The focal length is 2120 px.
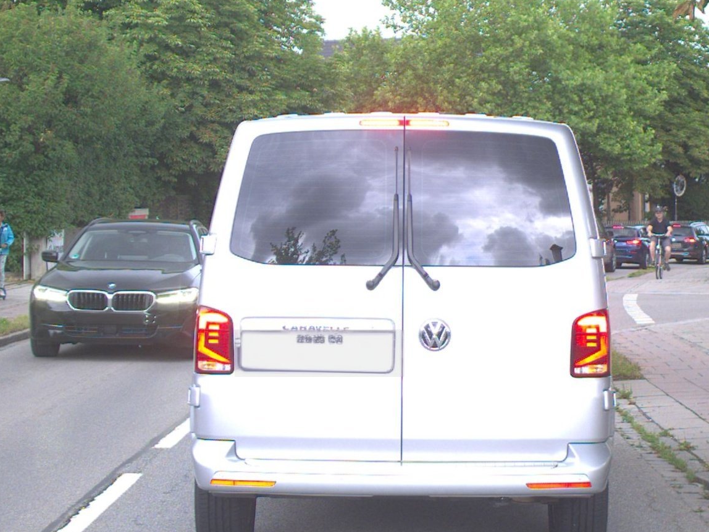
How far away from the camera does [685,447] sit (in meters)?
14.0

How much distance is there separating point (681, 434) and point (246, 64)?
43.6 m

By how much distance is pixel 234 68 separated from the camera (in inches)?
2219

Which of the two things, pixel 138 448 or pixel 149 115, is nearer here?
pixel 138 448

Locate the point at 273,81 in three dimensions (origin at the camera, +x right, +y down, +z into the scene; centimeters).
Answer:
(-219, -499, 5767)

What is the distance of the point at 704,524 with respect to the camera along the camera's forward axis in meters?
10.5

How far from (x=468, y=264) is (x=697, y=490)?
12.1ft

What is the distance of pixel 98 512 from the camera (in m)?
10.9

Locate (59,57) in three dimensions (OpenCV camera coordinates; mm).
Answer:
(-6143, -4319, 44241)

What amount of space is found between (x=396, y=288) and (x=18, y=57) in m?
37.4

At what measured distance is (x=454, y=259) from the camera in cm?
875

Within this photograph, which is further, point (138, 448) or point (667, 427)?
point (667, 427)

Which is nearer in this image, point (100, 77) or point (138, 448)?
point (138, 448)

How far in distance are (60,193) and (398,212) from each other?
1448 inches

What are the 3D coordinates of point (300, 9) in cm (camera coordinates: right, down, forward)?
(-158, -745, 6193)

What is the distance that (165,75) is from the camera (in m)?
52.6

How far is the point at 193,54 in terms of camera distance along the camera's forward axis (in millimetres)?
55673

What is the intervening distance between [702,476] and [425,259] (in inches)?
170

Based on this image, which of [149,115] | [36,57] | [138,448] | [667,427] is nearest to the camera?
[138,448]

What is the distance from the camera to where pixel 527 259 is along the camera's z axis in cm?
877

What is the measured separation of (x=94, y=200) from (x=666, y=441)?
34.4 metres

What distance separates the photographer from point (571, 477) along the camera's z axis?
8694 millimetres

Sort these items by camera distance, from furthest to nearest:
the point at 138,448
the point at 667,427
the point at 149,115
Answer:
the point at 149,115 > the point at 667,427 > the point at 138,448
